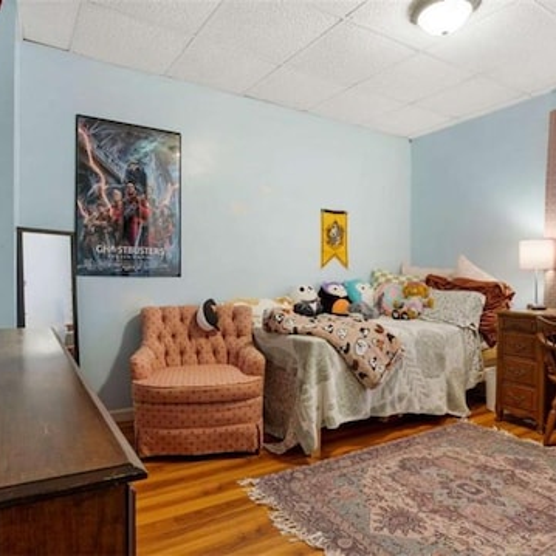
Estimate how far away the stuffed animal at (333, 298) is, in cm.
356.8
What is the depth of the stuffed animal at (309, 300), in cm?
347.3
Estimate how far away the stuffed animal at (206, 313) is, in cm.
284.0
